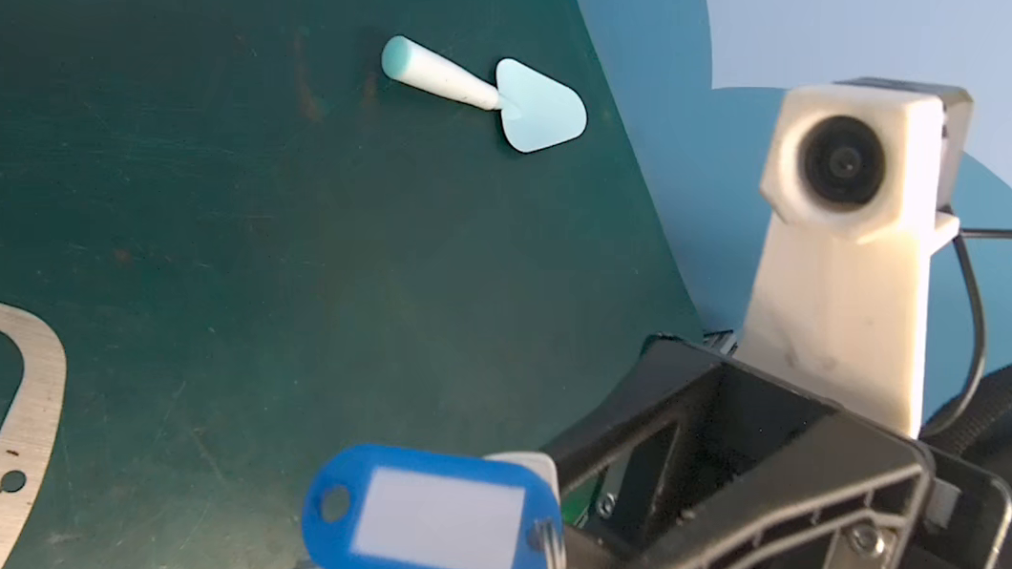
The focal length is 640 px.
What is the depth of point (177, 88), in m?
0.33
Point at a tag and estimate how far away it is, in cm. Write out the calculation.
Position in the image: (419, 521)
Edges: (308, 495), (542, 543)
Span in the image = √((542 - 308)² + (543 - 495)²) = 239 px
Actual span ≈ 4.5 cm
Distance from the camera = focal length · actual span / span in the image = 640 · 4.5 / 239 = 12.1 cm
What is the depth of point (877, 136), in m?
0.15
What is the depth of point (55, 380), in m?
0.27
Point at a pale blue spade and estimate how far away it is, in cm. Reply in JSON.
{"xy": [540, 108], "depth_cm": 52.3}
